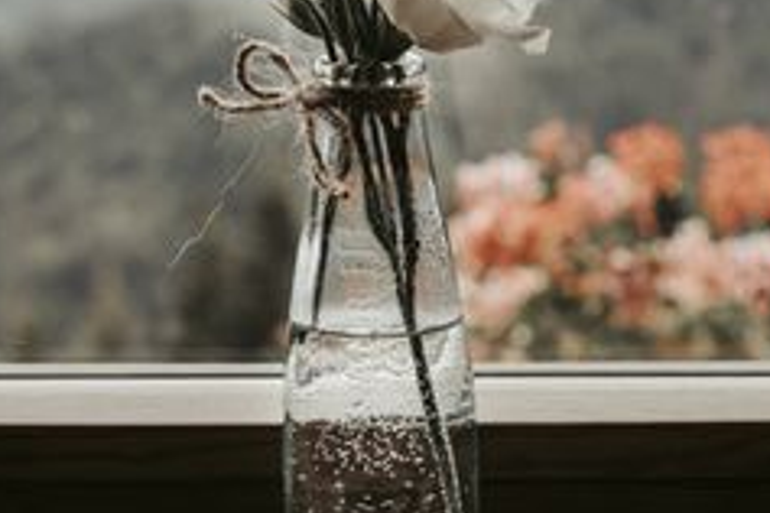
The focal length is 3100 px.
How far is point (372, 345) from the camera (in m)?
0.99
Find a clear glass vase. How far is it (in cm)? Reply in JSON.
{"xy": [378, 375], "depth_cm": 98.7}
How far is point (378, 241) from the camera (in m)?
0.99
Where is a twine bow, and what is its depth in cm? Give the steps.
Position in the image: (287, 99)
Edge pixels: (238, 56), (352, 186)
Apparent span = sqrt((352 - 238)^2 + (186 - 56)^2) = 173 px
Physical span: about 5.5 cm
Depth = focal length * physical span / apparent span = 3100 * 5.5 / 173 = 98.6 cm
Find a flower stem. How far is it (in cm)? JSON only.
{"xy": [410, 293], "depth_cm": 98.6}
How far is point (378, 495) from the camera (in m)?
0.98
